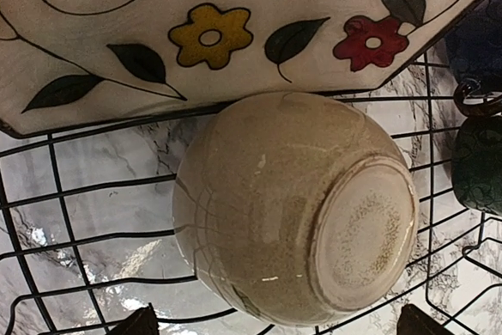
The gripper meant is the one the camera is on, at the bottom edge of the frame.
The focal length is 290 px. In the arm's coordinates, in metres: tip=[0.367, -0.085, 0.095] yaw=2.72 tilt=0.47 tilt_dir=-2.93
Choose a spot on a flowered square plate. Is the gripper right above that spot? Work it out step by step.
Flowered square plate: at (99, 43)
Going straight down, the gripper lands at: (272, 320)
Error right in the image ≈ -0.055 m
Error up in the image ≈ 0.103 m
Image right, in the arm's axes = (cos(yaw), sin(yaw)) = (cos(2.72), sin(2.72)) = (-0.912, 0.409)
Image up, in the arm's axes = (-sin(yaw), cos(yaw)) = (-0.409, -0.912)
Move = error right × image right + error up × image up = -0.055 × (-0.912, 0.409) + 0.103 × (-0.409, -0.912) = (0.008, -0.116) m
Goal = tip + move = (0.367, -0.085) + (0.008, -0.116) = (0.375, -0.201) m
Distance to move = √(0.008² + (-0.116)²) = 0.116 m
Lined up (within 0.02 m)? 0.116 ≥ 0.02, so no
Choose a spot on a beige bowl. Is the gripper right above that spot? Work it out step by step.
Beige bowl: at (296, 204)
Going straight down, the gripper lands at: (272, 320)
Error right in the image ≈ 0.007 m
Error up in the image ≈ 0.045 m
Image right, in the arm's axes = (cos(yaw), sin(yaw)) = (cos(2.72), sin(2.72)) = (-0.912, 0.409)
Image up, in the arm's axes = (-sin(yaw), cos(yaw)) = (-0.409, -0.912)
Move = error right × image right + error up × image up = 0.007 × (-0.912, 0.409) + 0.045 × (-0.409, -0.912) = (-0.025, -0.038) m
Goal = tip + move = (0.367, -0.085) + (-0.025, -0.038) = (0.342, -0.123) m
Distance to move = √((-0.025)² + (-0.038)²) = 0.045 m
Lined up (within 0.02 m)? 0.045 ≥ 0.02, so no
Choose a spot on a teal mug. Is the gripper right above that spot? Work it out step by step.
Teal mug: at (498, 149)
Going straight down, the gripper lands at: (272, 320)
Error right in the image ≈ 0.189 m
Error up in the image ≈ 0.056 m
Image right, in the arm's axes = (cos(yaw), sin(yaw)) = (cos(2.72), sin(2.72)) = (-0.912, 0.409)
Image up, in the arm's axes = (-sin(yaw), cos(yaw)) = (-0.409, -0.912)
Move = error right × image right + error up × image up = 0.189 × (-0.912, 0.409) + 0.056 × (-0.409, -0.912) = (-0.195, 0.026) m
Goal = tip + move = (0.367, -0.085) + (-0.195, 0.026) = (0.172, -0.059) m
Distance to move = √((-0.195)² + 0.026²) = 0.197 m
Lined up (within 0.02 m)? 0.197 ≥ 0.02, so no
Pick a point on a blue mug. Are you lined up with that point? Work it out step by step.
Blue mug: at (494, 49)
Going straight down, the gripper lands at: (272, 320)
Error right in the image ≈ 0.180 m
Error up in the image ≈ 0.129 m
Image right, in the arm's axes = (cos(yaw), sin(yaw)) = (cos(2.72), sin(2.72)) = (-0.912, 0.409)
Image up, in the arm's axes = (-sin(yaw), cos(yaw)) = (-0.409, -0.912)
Move = error right × image right + error up × image up = 0.180 × (-0.912, 0.409) + 0.129 × (-0.409, -0.912) = (-0.217, -0.044) m
Goal = tip + move = (0.367, -0.085) + (-0.217, -0.044) = (0.150, -0.129) m
Distance to move = √((-0.217)² + (-0.044)²) = 0.221 m
Lined up (within 0.02 m)? 0.221 ≥ 0.02, so no
